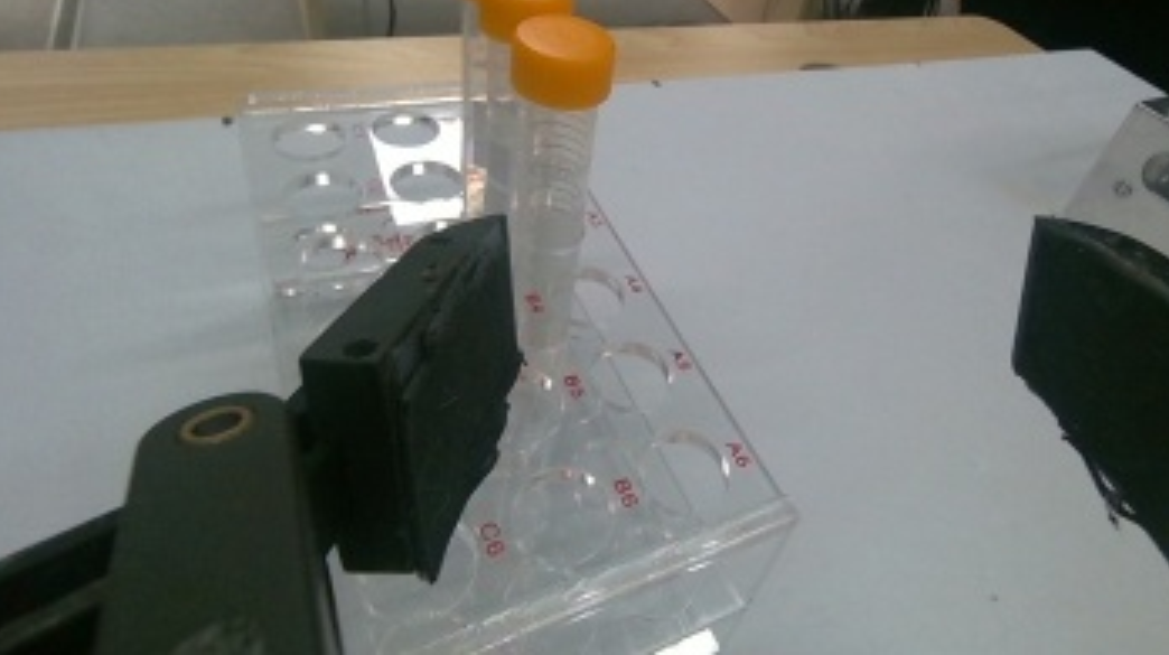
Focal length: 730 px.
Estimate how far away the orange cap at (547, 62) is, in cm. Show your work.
Actual span ≈ 2.0 cm
Endpoints: (512, 62), (613, 62)
Span in the image = 613 − 512 = 101 px
Depth = focal length × actual span ÷ span in the image = 730 × 2.0 ÷ 101 = 14.5 cm
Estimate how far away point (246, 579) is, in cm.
4.6
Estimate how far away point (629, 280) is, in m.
0.172
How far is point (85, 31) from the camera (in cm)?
146.6
